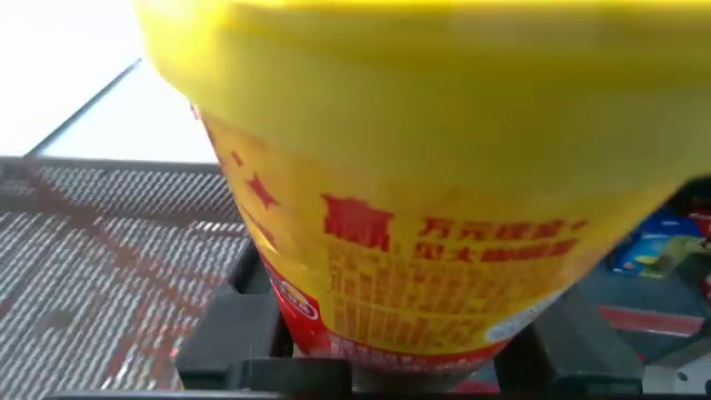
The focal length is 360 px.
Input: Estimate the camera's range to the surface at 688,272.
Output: 72.8 cm
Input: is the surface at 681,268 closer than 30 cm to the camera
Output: no
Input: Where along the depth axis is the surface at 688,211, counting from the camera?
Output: 65.5 cm
